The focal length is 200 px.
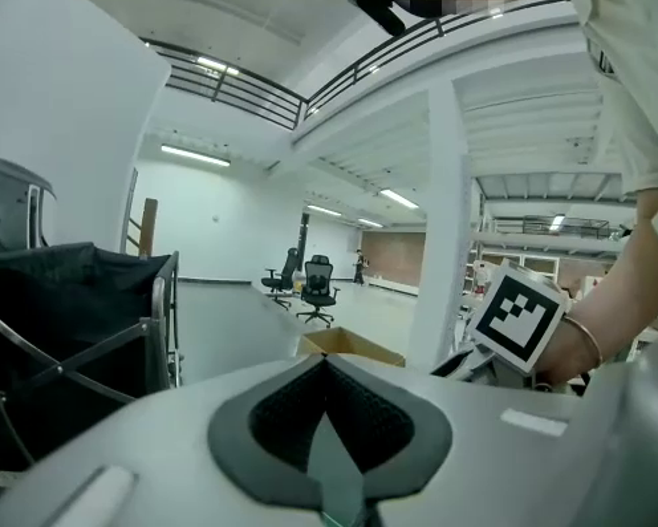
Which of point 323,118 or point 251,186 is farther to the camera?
point 251,186

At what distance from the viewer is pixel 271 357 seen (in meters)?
1.524

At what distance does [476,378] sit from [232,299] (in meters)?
3.189

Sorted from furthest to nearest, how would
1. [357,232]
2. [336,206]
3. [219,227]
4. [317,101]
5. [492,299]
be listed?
[357,232] > [336,206] > [219,227] > [317,101] > [492,299]

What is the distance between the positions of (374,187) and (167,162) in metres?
4.150

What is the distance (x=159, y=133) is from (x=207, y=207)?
156.5 cm

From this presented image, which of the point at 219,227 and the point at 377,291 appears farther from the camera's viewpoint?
the point at 377,291

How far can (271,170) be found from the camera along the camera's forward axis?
3910 millimetres

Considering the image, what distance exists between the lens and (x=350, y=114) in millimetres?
1920

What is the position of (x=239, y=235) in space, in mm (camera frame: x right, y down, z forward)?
(-1777, -550, 3750)

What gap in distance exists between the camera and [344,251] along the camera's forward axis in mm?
5570

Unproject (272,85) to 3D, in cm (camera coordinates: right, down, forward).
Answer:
(-92.9, -296.2, 259.1)

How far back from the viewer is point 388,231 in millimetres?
5475

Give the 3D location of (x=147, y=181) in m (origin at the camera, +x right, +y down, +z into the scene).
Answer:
(-3.097, -1.396, 2.563)

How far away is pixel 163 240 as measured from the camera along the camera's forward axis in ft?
9.488

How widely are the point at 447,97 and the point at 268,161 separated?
338.6cm

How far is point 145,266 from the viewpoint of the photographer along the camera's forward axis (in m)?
0.823

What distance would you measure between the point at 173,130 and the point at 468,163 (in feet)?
12.781

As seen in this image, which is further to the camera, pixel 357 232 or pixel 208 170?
pixel 357 232

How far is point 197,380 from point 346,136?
109.31 inches

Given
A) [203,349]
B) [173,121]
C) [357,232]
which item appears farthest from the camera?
[357,232]

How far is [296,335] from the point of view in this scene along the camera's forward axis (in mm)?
2086

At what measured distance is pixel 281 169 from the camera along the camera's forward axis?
356.8 cm
